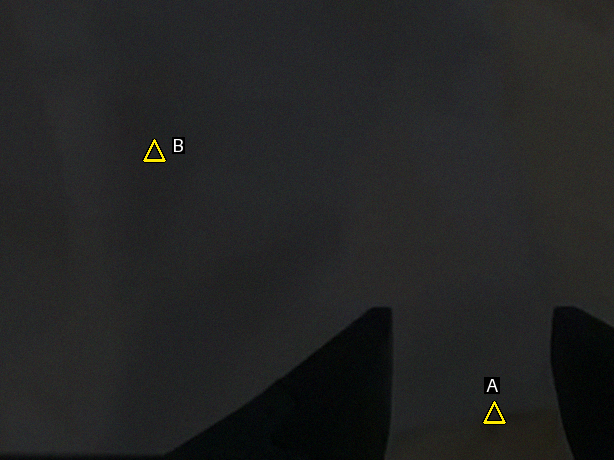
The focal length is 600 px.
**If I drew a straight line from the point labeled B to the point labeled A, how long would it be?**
10.4 centimetres.

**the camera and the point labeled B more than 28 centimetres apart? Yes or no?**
No.

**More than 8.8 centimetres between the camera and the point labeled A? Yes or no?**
Yes.

